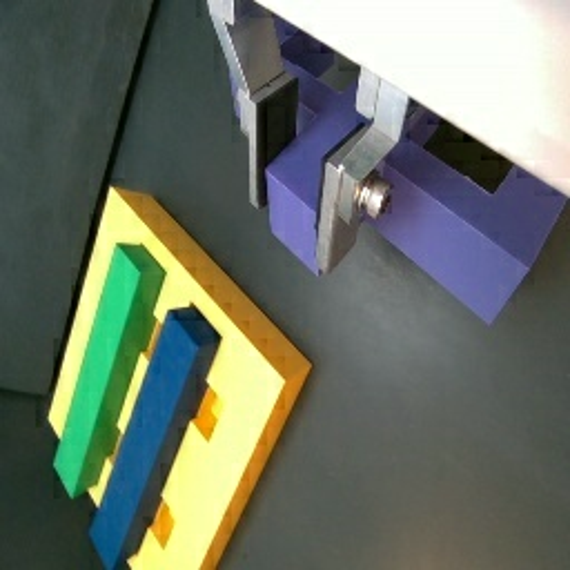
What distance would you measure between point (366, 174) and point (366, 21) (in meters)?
0.04

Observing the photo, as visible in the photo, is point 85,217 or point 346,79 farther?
point 85,217

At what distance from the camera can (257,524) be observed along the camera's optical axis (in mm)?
337

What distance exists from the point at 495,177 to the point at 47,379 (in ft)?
1.83

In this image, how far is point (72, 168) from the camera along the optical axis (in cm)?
40.7

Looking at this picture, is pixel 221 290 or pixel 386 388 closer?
pixel 386 388

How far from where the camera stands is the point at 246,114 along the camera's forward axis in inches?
5.45

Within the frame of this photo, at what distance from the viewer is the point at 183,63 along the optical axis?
0.37 meters

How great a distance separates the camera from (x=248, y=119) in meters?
0.14

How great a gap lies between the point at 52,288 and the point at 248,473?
331 millimetres

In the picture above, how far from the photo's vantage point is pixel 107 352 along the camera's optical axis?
1.017ft

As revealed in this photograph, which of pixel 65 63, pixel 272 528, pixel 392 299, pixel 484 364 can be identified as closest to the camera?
pixel 484 364

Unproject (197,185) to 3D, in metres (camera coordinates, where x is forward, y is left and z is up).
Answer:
(0.362, 0.084, 0.079)

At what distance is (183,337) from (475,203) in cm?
20.6

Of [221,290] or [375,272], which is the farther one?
[221,290]

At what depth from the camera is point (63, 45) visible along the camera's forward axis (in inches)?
14.38

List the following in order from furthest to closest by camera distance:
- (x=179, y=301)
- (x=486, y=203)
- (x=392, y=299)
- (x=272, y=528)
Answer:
(x=272, y=528) > (x=179, y=301) > (x=392, y=299) > (x=486, y=203)

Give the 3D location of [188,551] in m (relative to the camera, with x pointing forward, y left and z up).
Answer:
(0.308, 0.080, -0.176)

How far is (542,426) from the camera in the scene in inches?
8.95

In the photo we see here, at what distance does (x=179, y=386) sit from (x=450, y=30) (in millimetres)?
252

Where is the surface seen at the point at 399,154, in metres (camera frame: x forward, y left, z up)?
(0.150, -0.053, 0.043)

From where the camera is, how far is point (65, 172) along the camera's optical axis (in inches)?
16.02

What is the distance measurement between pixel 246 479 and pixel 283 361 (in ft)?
0.29
